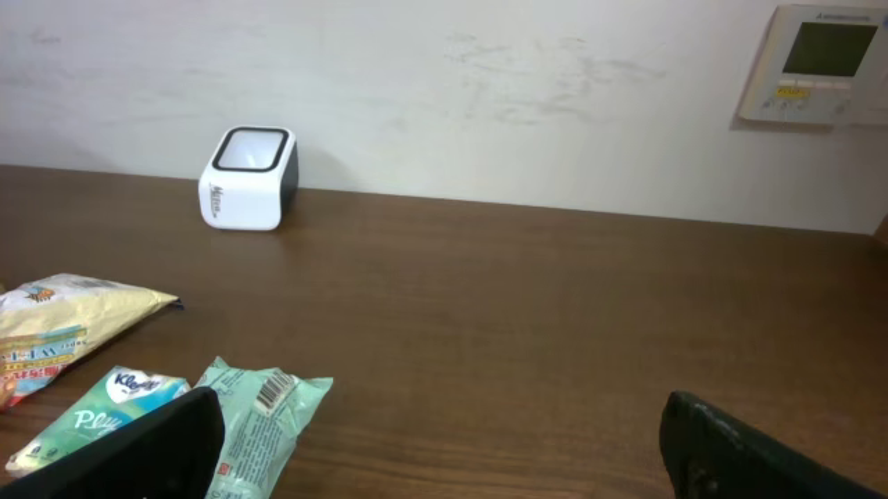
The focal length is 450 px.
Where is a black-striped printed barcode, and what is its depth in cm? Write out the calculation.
Position in the image: (279, 383)
Opposite edges: (261, 403), (287, 374)
Span in pixels = √((287 - 261)² + (403 - 374)²) = 39 px
Physical span ≈ 2.2 cm
Depth = focal length · physical span / span in pixels = 450 · 2.2 / 39 = 25.4 cm
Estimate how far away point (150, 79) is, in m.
0.586
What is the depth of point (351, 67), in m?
0.560
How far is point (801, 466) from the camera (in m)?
0.063
